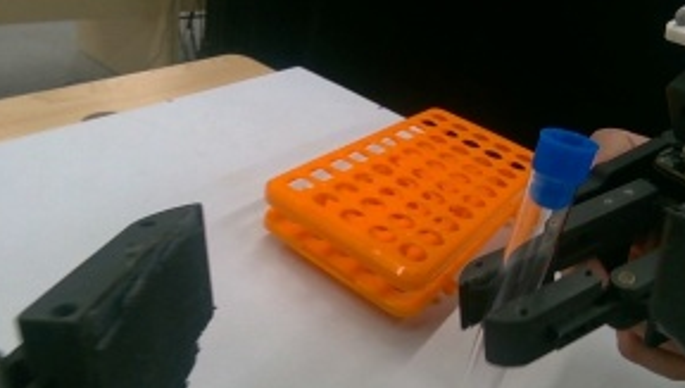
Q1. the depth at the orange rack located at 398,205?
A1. 13.6 in or so.

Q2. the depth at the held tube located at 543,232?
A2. 6.1 in or so.

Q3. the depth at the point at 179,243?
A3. 3.2 in or so.

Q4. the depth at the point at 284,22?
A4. 58.3 in or so.

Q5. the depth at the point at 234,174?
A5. 16.8 in or so.

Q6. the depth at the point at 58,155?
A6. 15.9 in or so.

